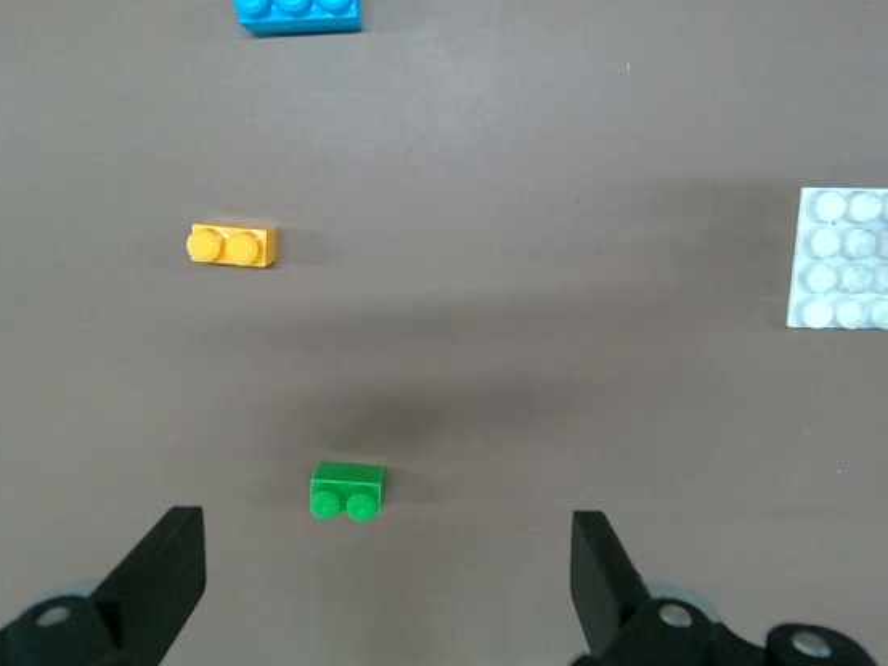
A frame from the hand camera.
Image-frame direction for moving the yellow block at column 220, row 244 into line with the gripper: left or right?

Right

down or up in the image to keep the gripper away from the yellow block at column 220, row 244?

Down

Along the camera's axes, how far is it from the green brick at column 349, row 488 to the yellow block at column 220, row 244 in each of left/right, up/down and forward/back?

Left: 10 centimetres, up: 22 centimetres, back: 5 centimetres

